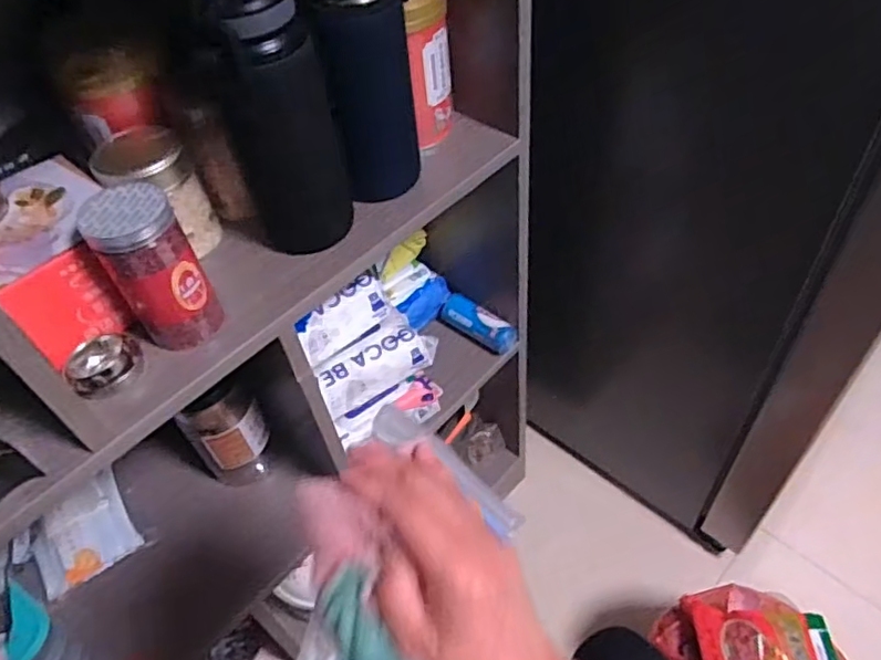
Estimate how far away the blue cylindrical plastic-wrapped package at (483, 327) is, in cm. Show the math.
Edge pixels: (444, 302), (515, 346)
True size: about 11.9 cm
Size in the image = sqrt((515 - 444)^2 + (346 - 302)^2) = 84 px
Focal length: about 660 px
Depth = focal length * true size / size in the image = 660 * 11.9 / 84 = 93.5 cm
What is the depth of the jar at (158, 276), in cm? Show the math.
Edge pixels: (105, 188), (207, 340)
True size: about 13.7 cm
Size in the image = sqrt((207 - 105)^2 + (340 - 188)^2) = 183 px
Depth = focal length * true size / size in the image = 660 * 13.7 / 183 = 49.4 cm
